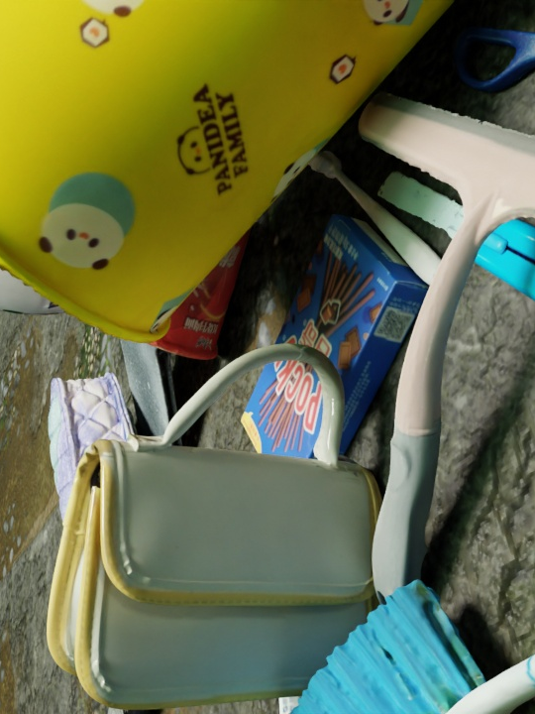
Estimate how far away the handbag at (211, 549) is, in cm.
45.4
